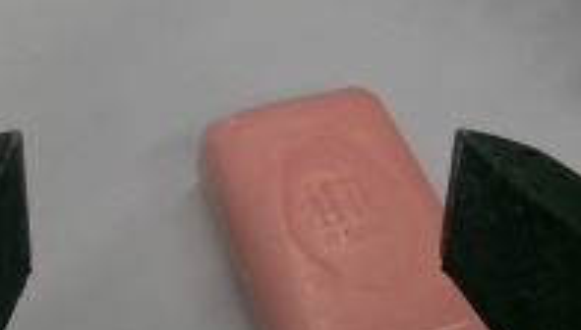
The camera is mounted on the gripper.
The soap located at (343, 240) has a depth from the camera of 157 mm.
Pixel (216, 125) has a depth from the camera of 171 mm.
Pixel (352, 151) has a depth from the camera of 172 mm.
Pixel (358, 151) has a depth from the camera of 173 mm.
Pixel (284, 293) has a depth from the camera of 150 mm.
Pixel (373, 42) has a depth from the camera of 234 mm.
